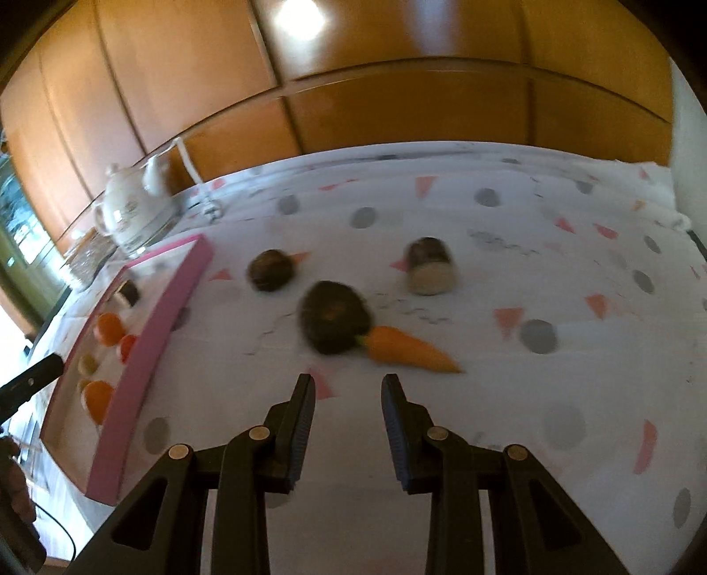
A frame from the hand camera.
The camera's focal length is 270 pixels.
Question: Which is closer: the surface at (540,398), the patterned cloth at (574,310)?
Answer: surface at (540,398)

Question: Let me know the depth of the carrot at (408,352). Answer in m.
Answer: 0.151

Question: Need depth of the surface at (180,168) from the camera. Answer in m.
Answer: 0.452

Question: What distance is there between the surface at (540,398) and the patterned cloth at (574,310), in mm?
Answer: 81

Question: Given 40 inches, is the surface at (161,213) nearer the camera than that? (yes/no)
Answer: Yes.

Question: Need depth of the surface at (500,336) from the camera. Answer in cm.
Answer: 15.4

